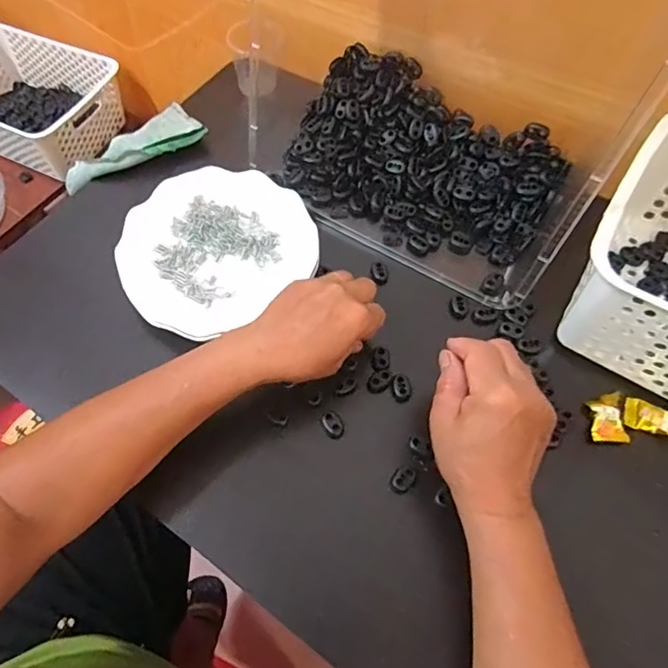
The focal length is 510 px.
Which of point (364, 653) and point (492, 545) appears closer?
point (492, 545)

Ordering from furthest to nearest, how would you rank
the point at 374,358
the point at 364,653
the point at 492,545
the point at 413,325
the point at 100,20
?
1. the point at 100,20
2. the point at 413,325
3. the point at 374,358
4. the point at 364,653
5. the point at 492,545

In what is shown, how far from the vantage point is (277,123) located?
2.162ft

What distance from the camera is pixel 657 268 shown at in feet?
1.671

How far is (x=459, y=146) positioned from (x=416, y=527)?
364mm

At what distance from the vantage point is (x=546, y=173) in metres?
0.508

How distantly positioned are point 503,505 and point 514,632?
0.222 feet

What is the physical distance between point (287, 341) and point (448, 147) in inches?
11.47

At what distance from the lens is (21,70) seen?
929 millimetres

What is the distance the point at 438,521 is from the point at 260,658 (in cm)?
75.0

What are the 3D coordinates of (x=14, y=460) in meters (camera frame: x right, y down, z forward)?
(-0.203, 0.081, 0.306)

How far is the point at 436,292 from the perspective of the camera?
1.626 ft

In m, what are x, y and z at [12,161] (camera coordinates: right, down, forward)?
(-0.580, -0.312, 0.846)

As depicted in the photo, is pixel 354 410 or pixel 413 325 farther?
pixel 413 325

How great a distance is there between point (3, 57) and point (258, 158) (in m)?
0.667

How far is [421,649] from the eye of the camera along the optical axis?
37.5 centimetres

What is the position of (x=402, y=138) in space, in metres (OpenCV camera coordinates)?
(0.068, -0.201, 0.529)

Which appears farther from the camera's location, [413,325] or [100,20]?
[100,20]

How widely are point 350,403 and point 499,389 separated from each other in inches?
5.33

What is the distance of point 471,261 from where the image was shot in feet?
1.660

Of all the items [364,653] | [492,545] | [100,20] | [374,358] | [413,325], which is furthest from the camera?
[100,20]

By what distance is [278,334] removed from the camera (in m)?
0.372

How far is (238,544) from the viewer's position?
0.394 meters
